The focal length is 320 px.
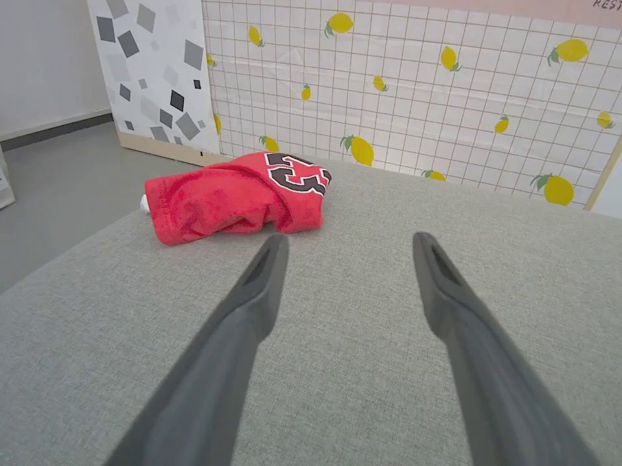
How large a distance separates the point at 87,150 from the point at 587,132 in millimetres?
1887

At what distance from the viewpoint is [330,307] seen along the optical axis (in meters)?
0.253

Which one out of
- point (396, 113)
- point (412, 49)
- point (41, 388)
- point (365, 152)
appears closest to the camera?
point (41, 388)

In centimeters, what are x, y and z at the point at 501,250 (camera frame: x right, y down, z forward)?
(19.4, 1.7, 30.6)

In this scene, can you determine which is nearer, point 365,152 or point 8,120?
point 365,152

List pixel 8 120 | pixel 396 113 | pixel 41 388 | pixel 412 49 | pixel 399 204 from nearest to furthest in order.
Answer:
pixel 41 388 → pixel 399 204 → pixel 412 49 → pixel 396 113 → pixel 8 120

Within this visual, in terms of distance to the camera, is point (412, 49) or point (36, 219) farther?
point (36, 219)

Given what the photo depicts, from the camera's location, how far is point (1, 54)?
1.306 metres

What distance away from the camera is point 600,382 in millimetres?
194

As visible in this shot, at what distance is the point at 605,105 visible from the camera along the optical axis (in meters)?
0.679

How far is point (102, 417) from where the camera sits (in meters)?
0.197

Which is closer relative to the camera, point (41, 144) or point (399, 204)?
point (399, 204)

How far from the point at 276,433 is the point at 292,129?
0.998 meters

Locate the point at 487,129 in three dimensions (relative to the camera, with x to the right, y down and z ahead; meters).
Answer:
(0.486, -0.286, 0.818)

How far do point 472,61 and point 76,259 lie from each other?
0.901 meters

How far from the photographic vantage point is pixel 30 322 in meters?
0.261

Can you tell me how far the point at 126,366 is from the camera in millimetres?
221

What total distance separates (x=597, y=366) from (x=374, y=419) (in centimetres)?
16.5

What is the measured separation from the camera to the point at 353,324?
0.240 metres

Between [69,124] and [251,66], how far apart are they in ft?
3.913

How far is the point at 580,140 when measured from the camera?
0.738m

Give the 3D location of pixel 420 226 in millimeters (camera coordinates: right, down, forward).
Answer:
(122, -8, 342)

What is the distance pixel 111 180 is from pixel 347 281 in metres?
1.263
